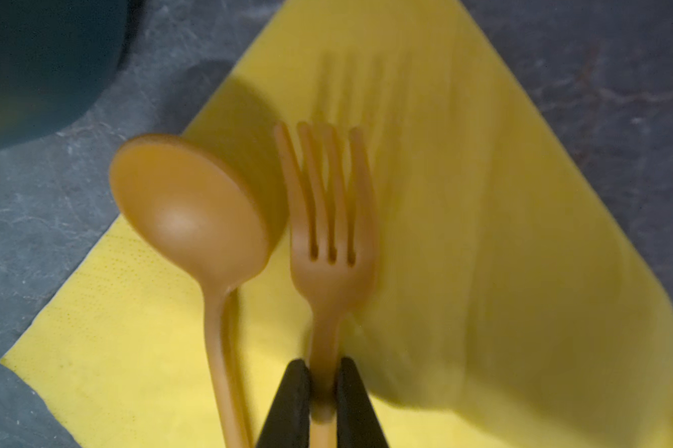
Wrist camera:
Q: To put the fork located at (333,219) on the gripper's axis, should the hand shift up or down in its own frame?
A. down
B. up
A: B
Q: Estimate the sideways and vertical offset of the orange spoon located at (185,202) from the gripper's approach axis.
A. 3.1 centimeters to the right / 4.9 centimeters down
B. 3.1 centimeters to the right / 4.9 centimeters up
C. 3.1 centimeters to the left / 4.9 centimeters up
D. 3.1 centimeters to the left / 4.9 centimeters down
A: C
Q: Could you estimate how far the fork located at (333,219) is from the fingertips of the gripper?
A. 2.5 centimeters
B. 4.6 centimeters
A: B
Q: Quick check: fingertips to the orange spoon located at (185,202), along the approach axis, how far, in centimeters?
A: 0.9 centimeters
